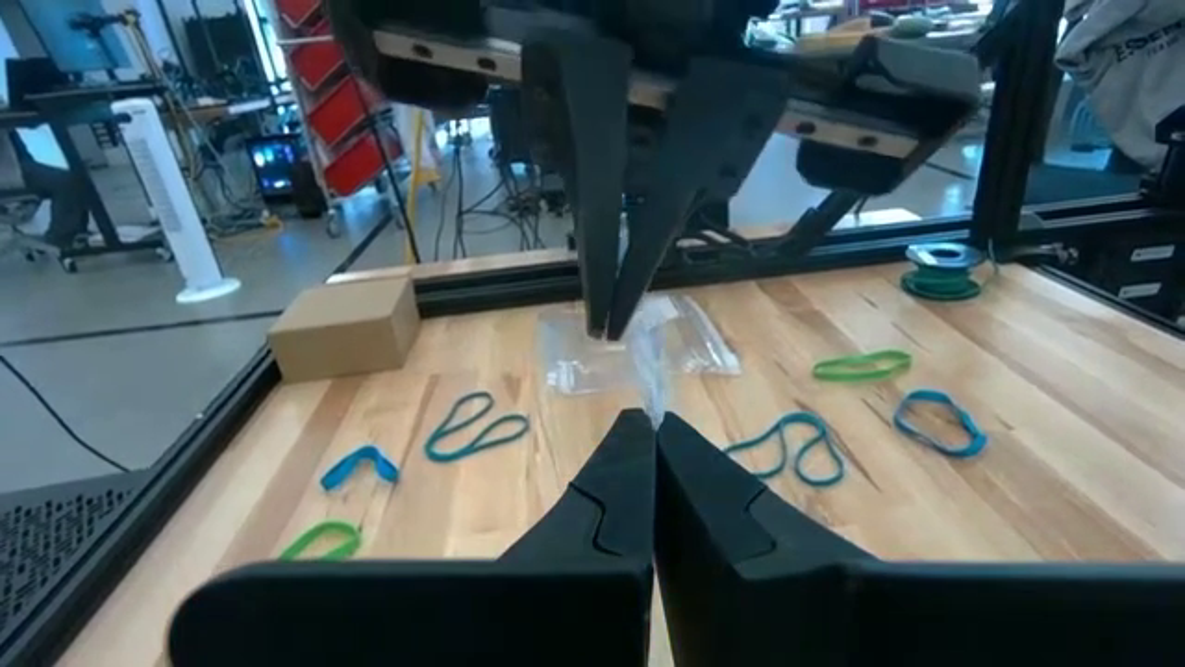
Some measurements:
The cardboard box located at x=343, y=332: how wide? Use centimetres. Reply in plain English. Just about 13.0 centimetres.
